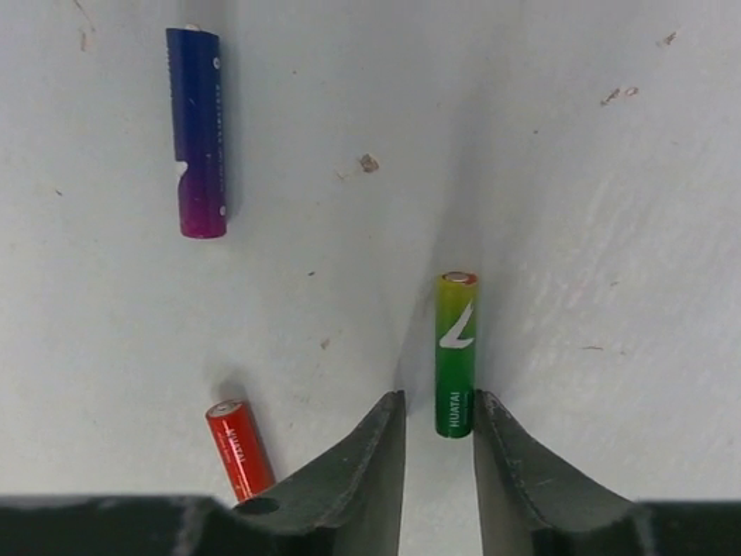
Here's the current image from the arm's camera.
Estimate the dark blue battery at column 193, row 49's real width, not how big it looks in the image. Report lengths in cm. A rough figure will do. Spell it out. one centimetre
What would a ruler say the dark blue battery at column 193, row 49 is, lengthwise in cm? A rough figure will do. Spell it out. four centimetres
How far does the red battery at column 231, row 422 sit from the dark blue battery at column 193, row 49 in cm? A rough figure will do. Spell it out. nine centimetres
